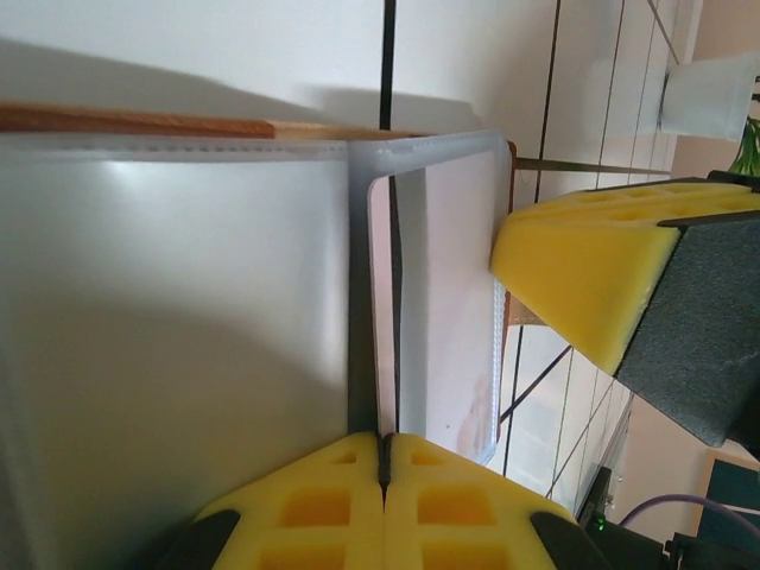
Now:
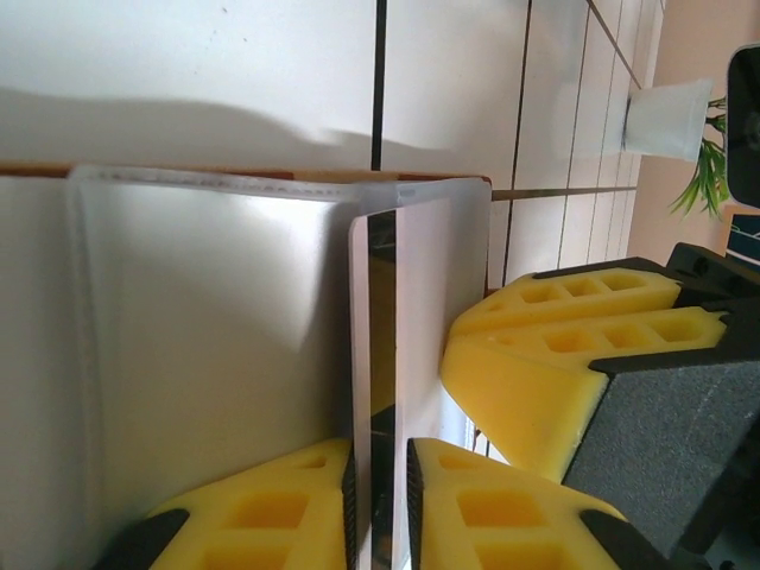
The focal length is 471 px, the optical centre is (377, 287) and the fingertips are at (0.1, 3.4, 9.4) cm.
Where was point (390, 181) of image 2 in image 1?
[400, 139]
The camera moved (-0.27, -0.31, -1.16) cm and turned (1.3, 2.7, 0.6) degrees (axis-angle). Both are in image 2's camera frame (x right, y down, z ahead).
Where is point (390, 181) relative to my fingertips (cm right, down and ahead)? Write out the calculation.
Same point in image 1: (400, 139)
Lens distortion: small
Without the rotation = (400, 139) rotated by (-1.3, -2.7, -0.6) degrees = (376, 151)
Parallax in y = 151 - 181 = -30 px
Pixels from centre = 151 - 287 = -136 px
Depth = (focal length · move down - pixels from centre · move ahead) / parallax = (471 · (-0.31) - (-136) · (-1.16)) / (-30) = (-146.01 - 157.76) / (-30) = -303.77 / (-30) = 10.1 cm
Right of the camera = (x - centre x) · depth / focal length = (390 - 377) · 10.1 / 471 = 0.3 cm
Down from the camera = (y - centre y) · depth / focal length = (181 - 287) · 10.1 / 471 = -2.3 cm
From the fingertips = (right, down, depth) - fingertips = (0.3, -2.3, 10.1) - (0.1, 3.4, 9.4) = (0.2, -5.7, 0.7) cm
Between the fingers? no
